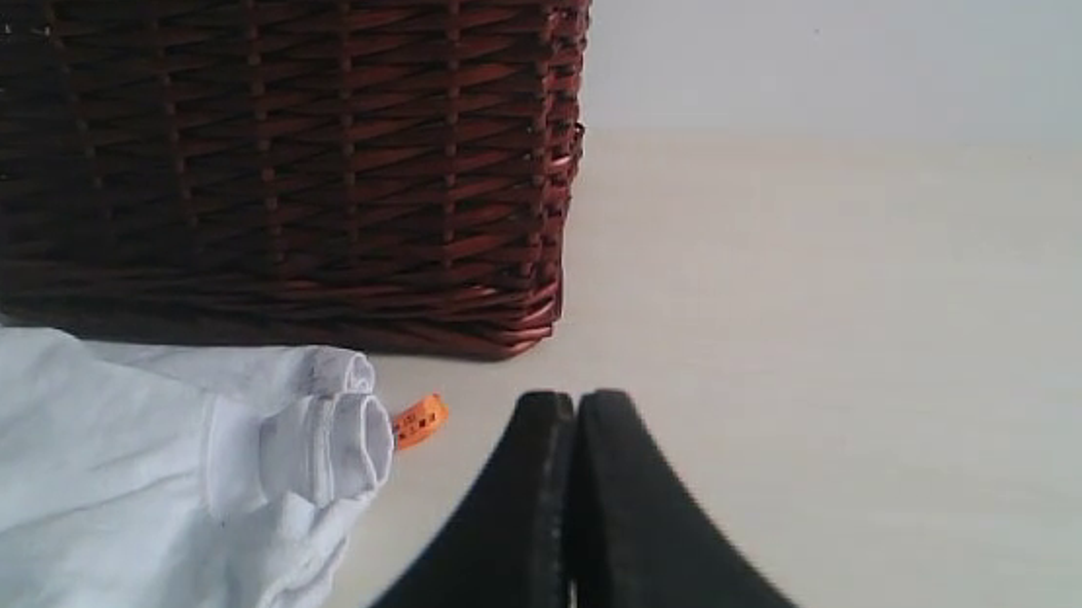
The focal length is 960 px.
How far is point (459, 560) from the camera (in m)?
0.079
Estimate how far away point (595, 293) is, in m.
0.501
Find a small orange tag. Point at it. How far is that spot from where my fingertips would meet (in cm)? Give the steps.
Where the fingertips would meet: pixel (565, 451), depth ≈ 12.0 cm
Small orange tag: pixel (420, 421), depth ≈ 40.3 cm
Ahead = object depth − fingertip depth = 40.3 − 12.0 = 28.3 cm
Right of the fingertips ≈ -6.2 cm
Down from the fingertips ≈ 6.3 cm
Total distance = √(ahead² + right² + down²) = √(28.3² + (-6.2)² + 6.3²) = 29.6 cm
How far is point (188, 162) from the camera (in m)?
0.407
